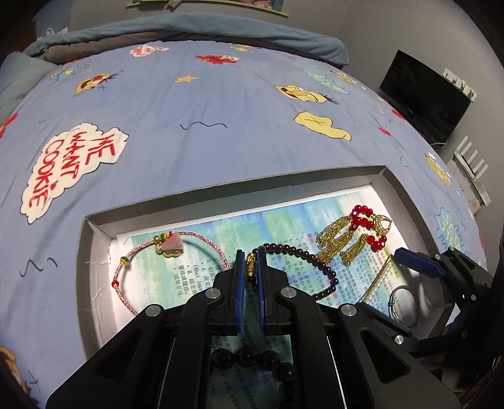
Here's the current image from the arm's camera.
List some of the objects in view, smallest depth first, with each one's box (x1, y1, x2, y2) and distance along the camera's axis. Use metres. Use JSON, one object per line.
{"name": "black bead bracelet", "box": [210, 345, 296, 409], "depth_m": 0.090}
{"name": "pink braided bracelet", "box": [112, 231, 230, 315], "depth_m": 0.108}
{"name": "printed paper sheet", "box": [117, 186, 406, 409], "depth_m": 0.112}
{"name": "gray cardboard box", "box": [76, 166, 451, 358], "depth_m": 0.116}
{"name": "black bead bracelet", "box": [249, 243, 339, 301], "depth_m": 0.142}
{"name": "gold chain tassel jewelry", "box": [339, 234, 368, 266], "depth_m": 0.150}
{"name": "gold chain tassel jewelry", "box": [316, 231, 354, 263], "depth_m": 0.152}
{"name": "gold chain tassel jewelry", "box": [316, 216, 352, 248], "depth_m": 0.161}

